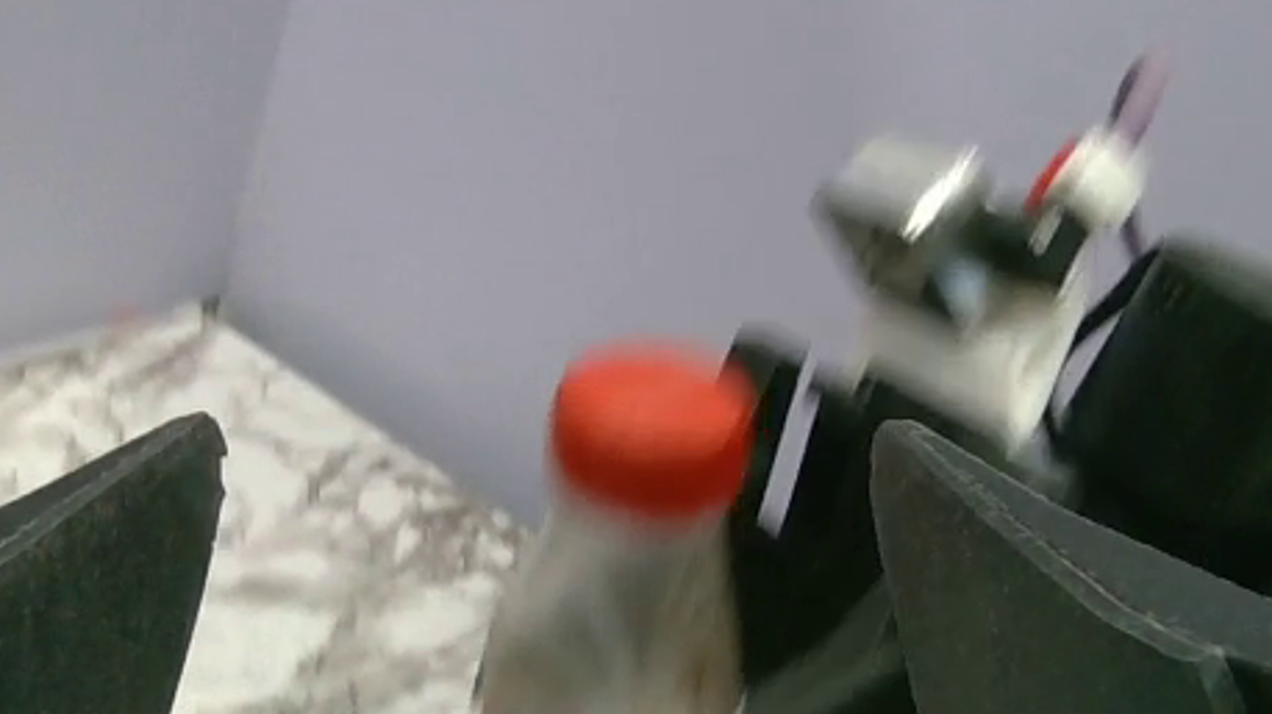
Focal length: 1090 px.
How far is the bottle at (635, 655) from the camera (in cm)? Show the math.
True size ≈ 5.5 cm
Opposite edges: (488, 648), (738, 660)
Size in the image = √((738 − 488)² + (660 − 648)²) = 250 px
Distance from the camera = focal length × true size ÷ size in the image = 1090 × 5.5 ÷ 250 = 24.0 cm
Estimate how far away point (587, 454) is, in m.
0.211
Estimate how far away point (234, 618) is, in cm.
68.5
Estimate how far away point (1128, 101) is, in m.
0.627
